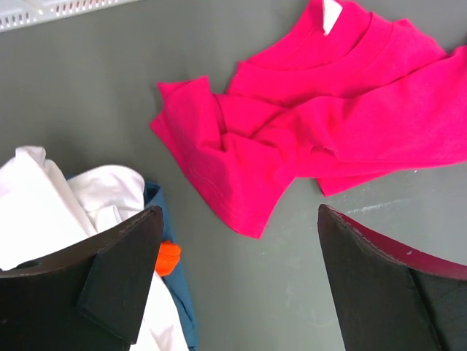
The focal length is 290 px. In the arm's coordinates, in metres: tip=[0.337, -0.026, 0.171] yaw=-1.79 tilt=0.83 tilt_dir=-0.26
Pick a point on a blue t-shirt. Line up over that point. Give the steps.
Blue t-shirt: at (179, 292)
Spot straight below the gripper: (235, 190)
Error right in the picture: about -0.058 m
Error up in the picture: about -0.107 m
Picture right, in the arm's axes = (cos(yaw), sin(yaw)) = (cos(-1.79), sin(-1.79)) = (-0.217, -0.976)
Picture up, in the arm's axes = (-sin(yaw), cos(yaw)) = (0.976, -0.217)
Move = error right * picture right + error up * picture up = -0.058 * (-0.217, -0.976) + (-0.107) * (0.976, -0.217) = (-0.092, 0.080) m
Target = tip + move = (0.337, -0.026) + (-0.092, 0.080) = (0.245, 0.054) m
Length of the move = sqrt((-0.092)^2 + 0.080^2) = 0.122 m
Lined up before moving (within 0.02 m)? 0.122 >= 0.02, so no
